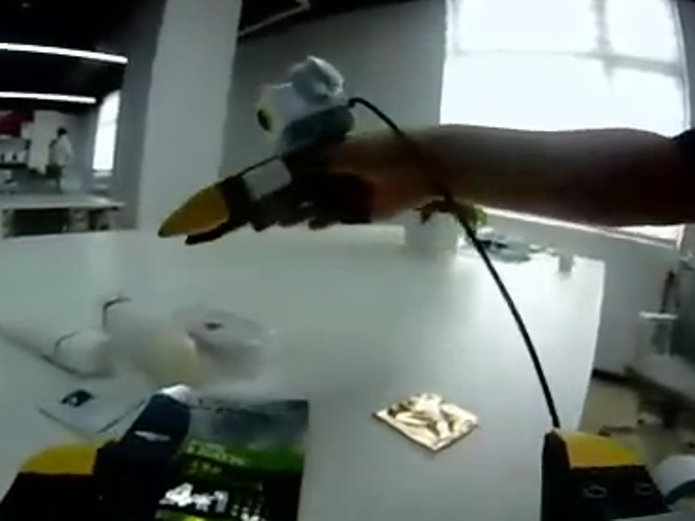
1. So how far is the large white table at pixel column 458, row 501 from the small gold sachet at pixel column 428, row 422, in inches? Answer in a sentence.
I get 3.3in.
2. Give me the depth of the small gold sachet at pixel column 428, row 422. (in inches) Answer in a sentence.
The depth is 10.9in.
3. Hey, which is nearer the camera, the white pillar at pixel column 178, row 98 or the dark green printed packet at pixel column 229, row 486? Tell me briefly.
The dark green printed packet.
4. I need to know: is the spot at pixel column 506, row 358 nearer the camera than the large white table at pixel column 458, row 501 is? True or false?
false
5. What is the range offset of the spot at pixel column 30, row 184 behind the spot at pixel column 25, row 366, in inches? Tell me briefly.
118.4in behind.
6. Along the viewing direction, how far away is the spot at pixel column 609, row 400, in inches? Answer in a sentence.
Its depth is about 68.3in.
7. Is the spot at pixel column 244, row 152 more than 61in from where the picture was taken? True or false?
true
